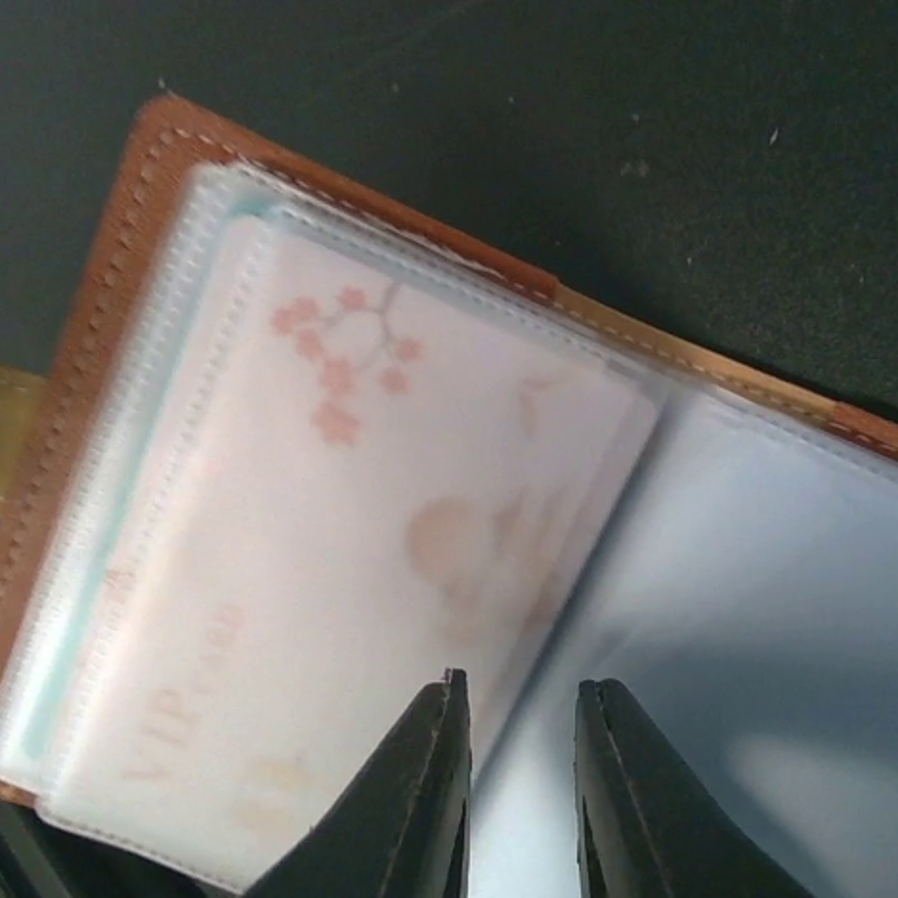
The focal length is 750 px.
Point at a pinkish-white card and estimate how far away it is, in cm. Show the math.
Pixel: (386, 463)
Edges: (130, 505), (533, 655)
Span in the image = sqrt((533 - 130)^2 + (655 - 505)^2) = 430 px
Physical span ≈ 5.7 cm
Depth = focal length * physical span / span in the image = 750 * 5.7 / 430 = 9.9 cm
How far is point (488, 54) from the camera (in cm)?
12.8
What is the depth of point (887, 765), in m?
0.08
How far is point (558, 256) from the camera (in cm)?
11.7
